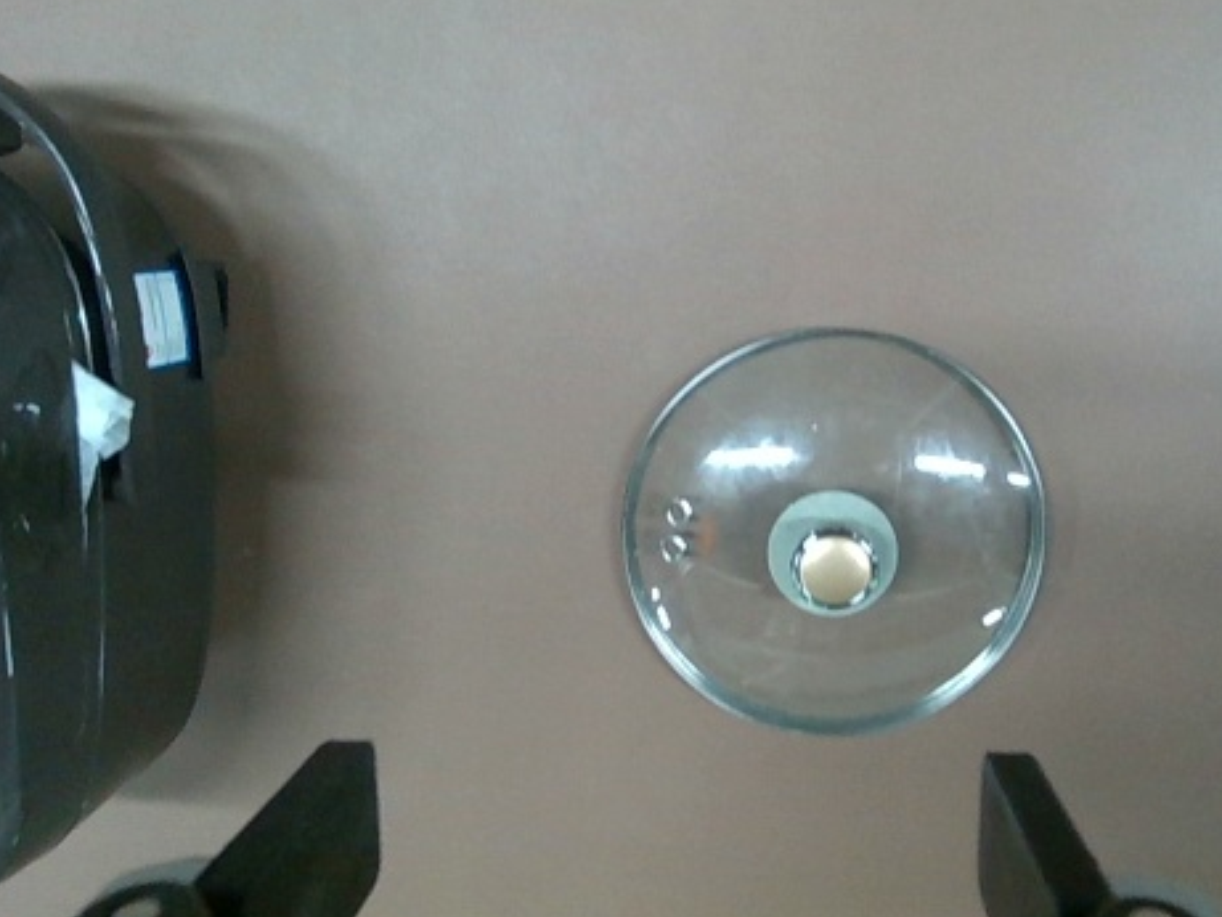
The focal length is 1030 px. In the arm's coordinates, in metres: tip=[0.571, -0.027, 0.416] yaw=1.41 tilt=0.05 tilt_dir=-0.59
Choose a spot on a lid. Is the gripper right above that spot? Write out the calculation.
Lid: pixel (831, 528)
Going straight down, the gripper lands at: (743, 427)
Gap right in the image ~ 0.046 m
Gap up in the image ~ -0.049 m
Image right, in the arm's axes = (cos(yaw), sin(yaw)) = (cos(1.41), sin(1.41)) = (0.160, 0.987)
Image up, in the arm's axes = (-sin(yaw), cos(yaw)) = (-0.987, 0.160)
Move = gap right * image right + gap up * image up = 0.046 * (0.160, 0.987) + (-0.049) * (-0.987, 0.160) = (0.056, 0.038) m
Target = tip + move = (0.571, -0.027) + (0.056, 0.038) = (0.627, 0.011) m
Distance to move = sqrt(0.056**2 + 0.038**2) = 0.068 m
Lined up (within 0.02 m)? 0.068 >= 0.02, so no
